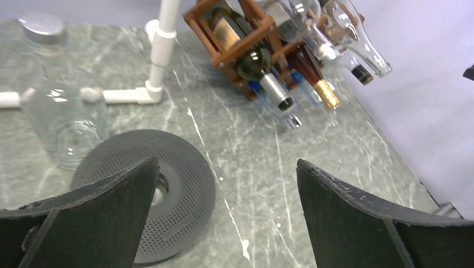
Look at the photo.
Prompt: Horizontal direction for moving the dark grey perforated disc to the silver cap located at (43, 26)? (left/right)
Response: left

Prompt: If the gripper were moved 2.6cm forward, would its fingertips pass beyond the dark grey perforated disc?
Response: no

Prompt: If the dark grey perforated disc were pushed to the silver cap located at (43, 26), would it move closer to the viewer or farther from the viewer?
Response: closer

